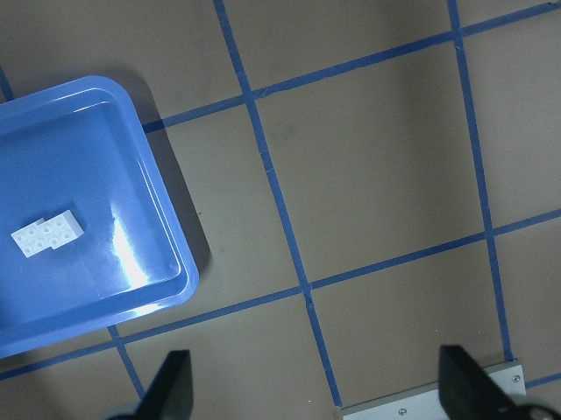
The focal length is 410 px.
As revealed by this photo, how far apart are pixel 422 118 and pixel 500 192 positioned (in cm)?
13.6

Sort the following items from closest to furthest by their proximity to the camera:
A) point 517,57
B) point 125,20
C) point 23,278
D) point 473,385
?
point 473,385 < point 125,20 < point 517,57 < point 23,278

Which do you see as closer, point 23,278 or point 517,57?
point 517,57

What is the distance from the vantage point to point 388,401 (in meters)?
0.555

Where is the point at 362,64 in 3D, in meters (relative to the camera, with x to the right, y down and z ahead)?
(0.087, -0.159, 0.444)

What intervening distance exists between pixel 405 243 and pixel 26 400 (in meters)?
0.528

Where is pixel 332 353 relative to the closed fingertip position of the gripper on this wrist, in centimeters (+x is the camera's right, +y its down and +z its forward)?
(5.4, 13.2, 37.5)

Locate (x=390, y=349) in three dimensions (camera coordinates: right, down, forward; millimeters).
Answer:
(143, 185, 538)

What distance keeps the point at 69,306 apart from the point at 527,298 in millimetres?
580

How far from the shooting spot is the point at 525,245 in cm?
51.1

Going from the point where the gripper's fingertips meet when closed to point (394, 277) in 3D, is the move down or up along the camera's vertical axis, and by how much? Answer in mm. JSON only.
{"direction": "down", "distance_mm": 28}

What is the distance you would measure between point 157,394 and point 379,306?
0.441 m

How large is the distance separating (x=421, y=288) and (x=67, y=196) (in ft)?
1.442

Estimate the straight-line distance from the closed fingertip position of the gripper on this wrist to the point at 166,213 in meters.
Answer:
0.320

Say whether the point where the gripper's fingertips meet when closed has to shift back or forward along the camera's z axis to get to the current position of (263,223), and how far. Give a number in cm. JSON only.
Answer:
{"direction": "forward", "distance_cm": 32.4}

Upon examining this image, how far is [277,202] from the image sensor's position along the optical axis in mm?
478

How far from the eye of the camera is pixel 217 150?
0.459m

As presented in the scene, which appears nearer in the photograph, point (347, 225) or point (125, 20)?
point (125, 20)

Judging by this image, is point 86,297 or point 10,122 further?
point 86,297

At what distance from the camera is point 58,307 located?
49.6cm

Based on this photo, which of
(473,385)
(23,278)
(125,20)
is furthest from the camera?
(23,278)

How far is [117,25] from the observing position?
421 mm

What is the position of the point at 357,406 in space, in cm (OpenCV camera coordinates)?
(10.3, 27.0, 55.8)

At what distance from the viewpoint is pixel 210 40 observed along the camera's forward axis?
1.409ft

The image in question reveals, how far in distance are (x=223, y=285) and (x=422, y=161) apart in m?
0.280

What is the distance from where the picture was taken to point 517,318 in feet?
1.762

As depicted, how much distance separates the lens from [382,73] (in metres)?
0.448
